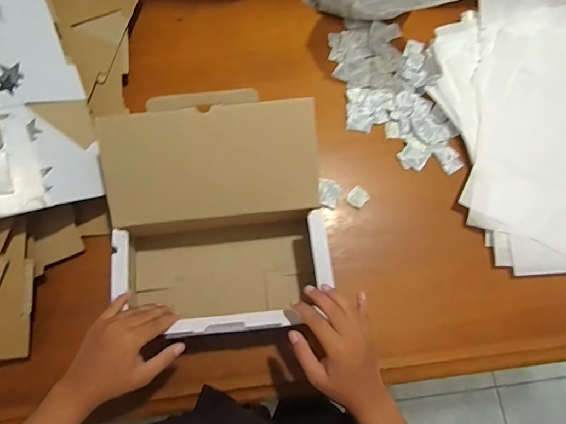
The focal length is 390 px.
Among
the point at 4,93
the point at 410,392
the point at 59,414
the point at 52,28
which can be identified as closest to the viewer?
the point at 59,414

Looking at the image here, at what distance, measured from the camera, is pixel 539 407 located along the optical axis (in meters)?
1.277

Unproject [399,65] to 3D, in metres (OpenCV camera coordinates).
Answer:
(0.204, -0.259, 0.687)

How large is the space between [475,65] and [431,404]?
3.385 ft

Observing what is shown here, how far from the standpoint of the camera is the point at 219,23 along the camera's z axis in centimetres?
70.4

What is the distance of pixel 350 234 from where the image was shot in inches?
24.52

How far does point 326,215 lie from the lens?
62.6cm

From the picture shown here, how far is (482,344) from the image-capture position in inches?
24.11

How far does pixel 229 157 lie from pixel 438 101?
378 mm

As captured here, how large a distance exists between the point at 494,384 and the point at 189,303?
1156 mm

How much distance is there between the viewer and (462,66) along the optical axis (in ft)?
2.150

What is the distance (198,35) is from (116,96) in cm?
18.7

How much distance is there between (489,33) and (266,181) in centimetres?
47.7

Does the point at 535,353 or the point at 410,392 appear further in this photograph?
the point at 410,392

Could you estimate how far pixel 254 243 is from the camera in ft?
2.030

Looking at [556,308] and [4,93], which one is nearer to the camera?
[4,93]

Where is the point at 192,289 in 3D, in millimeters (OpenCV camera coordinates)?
(-136, 114, 585)

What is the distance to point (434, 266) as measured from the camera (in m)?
0.621

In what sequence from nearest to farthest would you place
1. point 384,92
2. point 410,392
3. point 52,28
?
point 52,28
point 384,92
point 410,392

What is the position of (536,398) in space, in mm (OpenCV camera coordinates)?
(767, 563, 1283)

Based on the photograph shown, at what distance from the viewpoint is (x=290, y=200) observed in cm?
52.5

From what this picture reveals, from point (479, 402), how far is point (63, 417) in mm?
1256

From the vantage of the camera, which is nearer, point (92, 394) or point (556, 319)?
point (92, 394)
